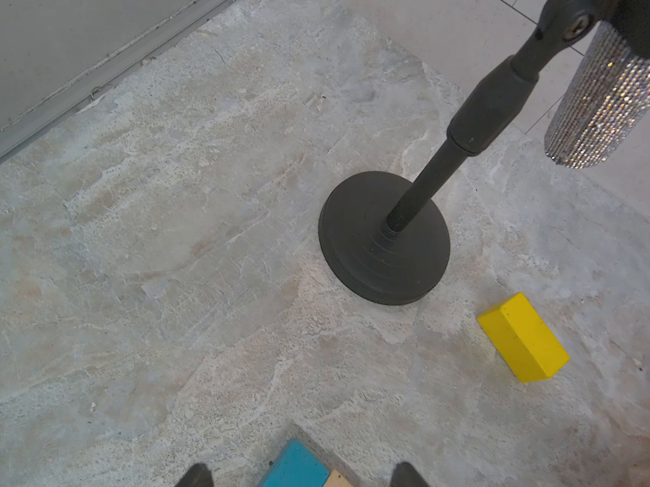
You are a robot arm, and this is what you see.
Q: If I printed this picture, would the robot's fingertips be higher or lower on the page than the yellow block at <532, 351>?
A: lower
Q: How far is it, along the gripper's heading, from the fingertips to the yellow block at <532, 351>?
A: 13.5 cm
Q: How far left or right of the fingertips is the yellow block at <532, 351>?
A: right 16.5 cm
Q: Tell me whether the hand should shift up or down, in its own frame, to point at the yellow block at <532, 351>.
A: down
